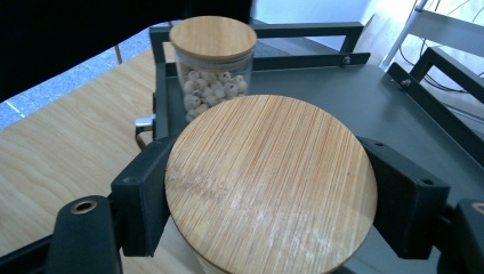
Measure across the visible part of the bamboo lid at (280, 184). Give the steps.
Physical size ≈ 5.7 cm
Endpoints: (166, 184), (374, 184)
Apparent size = 374 - 166 = 208 px
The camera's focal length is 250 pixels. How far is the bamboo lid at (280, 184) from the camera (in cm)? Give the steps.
Distance from the camera = focal length · physical size / apparent size = 250 · 5.7 / 208 = 6.9 cm
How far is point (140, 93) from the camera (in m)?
0.454
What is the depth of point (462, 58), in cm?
181.0
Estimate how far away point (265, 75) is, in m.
0.309
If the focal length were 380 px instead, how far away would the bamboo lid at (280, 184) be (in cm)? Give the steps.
Distance from the camera = focal length · physical size / apparent size = 380 · 5.7 / 208 = 10.4 cm
